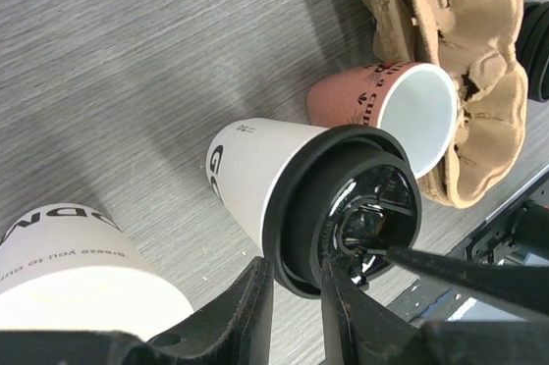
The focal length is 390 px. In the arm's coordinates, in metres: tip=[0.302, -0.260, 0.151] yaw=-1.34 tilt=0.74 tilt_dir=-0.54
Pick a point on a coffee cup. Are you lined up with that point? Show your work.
Coffee cup: at (317, 193)
Spot straight below the gripper: (267, 243)
Gap right in the picture: about 0.016 m
Gap up in the picture: about 0.024 m
Picture right, in the arm's axes = (cos(yaw), sin(yaw)) = (cos(-1.34), sin(-1.34)) = (0.229, -0.973)
Picture up, in the arm's axes = (-sin(yaw), cos(yaw)) = (0.973, 0.229)
Move = gap right * picture right + gap up * picture up = 0.016 * (0.229, -0.973) + 0.024 * (0.973, 0.229) = (0.027, -0.010) m
Goal = tip + move = (0.302, -0.260) + (0.027, -0.010) = (0.329, -0.270) m
Distance to move = sqrt(0.027^2 + (-0.010)^2) = 0.029 m
Lined up (within 0.02 m)? 0.029 >= 0.02, so no
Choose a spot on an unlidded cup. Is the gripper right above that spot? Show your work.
Unlidded cup: at (66, 272)
Spot straight below the gripper: (267, 243)
Gap right in the picture: about -0.075 m
Gap up in the picture: about 0.006 m, after correcting for the viewing angle (in raw pixels, the point is below the landing spot)
Picture right, in the arm's axes = (cos(yaw), sin(yaw)) = (cos(-1.34), sin(-1.34)) = (0.229, -0.973)
Picture up, in the arm's axes = (-sin(yaw), cos(yaw)) = (0.973, 0.229)
Move = gap right * picture right + gap up * picture up = -0.075 * (0.229, -0.973) + 0.006 * (0.973, 0.229) = (-0.011, 0.074) m
Goal = tip + move = (0.302, -0.260) + (-0.011, 0.074) = (0.291, -0.186) m
Distance to move = sqrt((-0.011)^2 + 0.074^2) = 0.075 m
Lined up (within 0.02 m)? 0.075 >= 0.02, so no
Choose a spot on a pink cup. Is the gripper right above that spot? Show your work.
Pink cup: at (405, 98)
Spot straight below the gripper: (267, 243)
Gap right in the picture: about 0.131 m
Gap up in the picture: about 0.052 m
Picture right, in the arm's axes = (cos(yaw), sin(yaw)) = (cos(-1.34), sin(-1.34)) = (0.229, -0.973)
Picture up, in the arm's axes = (-sin(yaw), cos(yaw)) = (0.973, 0.229)
Move = gap right * picture right + gap up * picture up = 0.131 * (0.229, -0.973) + 0.052 * (0.973, 0.229) = (0.081, -0.116) m
Goal = tip + move = (0.302, -0.260) + (0.081, -0.116) = (0.383, -0.376) m
Distance to move = sqrt(0.081^2 + (-0.116)^2) = 0.141 m
Lined up (within 0.02 m)? 0.141 >= 0.02, so no
